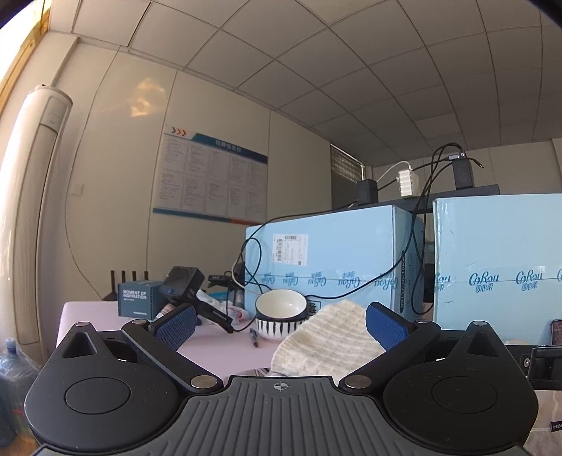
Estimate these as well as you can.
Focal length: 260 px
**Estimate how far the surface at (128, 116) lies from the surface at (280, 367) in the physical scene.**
221.0 centimetres

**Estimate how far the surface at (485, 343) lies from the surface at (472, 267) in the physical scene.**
35.1 centimetres

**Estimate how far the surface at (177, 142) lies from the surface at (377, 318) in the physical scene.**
231.0 centimetres

